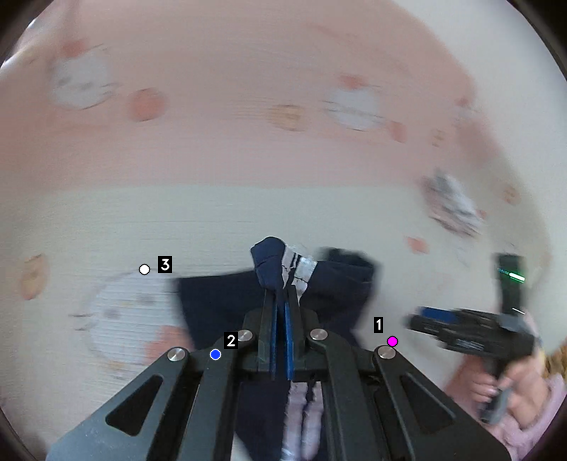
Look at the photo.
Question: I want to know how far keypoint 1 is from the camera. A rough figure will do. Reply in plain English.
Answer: In camera coordinates, keypoint 1 has a depth of 223 mm.

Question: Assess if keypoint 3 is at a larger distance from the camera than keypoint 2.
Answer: yes

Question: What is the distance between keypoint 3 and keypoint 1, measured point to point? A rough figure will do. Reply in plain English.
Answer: The segment joining keypoint 3 and keypoint 1 has a length of 305 mm.

